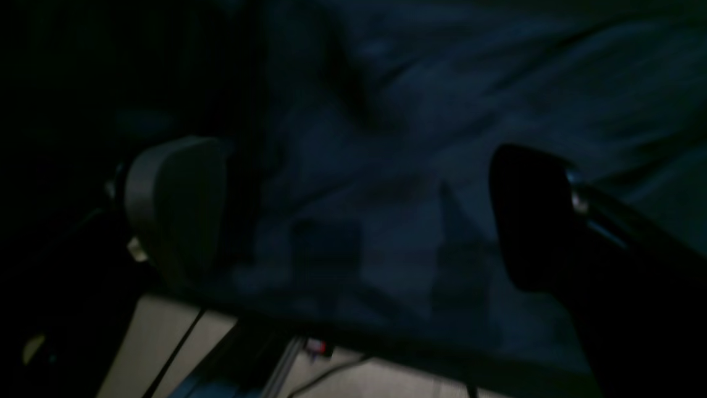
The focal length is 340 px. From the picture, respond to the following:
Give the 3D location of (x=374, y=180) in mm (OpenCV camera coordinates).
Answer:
(12, -11, 187)

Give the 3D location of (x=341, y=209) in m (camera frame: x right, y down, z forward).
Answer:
(-0.007, 0.006, 0.191)

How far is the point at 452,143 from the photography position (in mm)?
181

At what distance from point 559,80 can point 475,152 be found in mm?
55

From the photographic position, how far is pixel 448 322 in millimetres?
191

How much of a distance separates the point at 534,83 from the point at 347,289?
0.149 m

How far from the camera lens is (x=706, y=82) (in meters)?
0.164

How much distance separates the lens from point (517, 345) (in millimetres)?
190

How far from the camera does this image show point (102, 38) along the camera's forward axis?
19.1 centimetres

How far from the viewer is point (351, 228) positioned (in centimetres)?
19.1

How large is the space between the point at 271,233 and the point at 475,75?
14.1 cm

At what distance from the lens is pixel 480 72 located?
0.174 m

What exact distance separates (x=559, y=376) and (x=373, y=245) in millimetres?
130

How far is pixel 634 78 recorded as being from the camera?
16.8 centimetres

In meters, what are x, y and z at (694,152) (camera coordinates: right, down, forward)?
(0.175, -0.024, 0.170)

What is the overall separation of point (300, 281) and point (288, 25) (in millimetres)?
141

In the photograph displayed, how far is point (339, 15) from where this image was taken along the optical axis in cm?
17.6
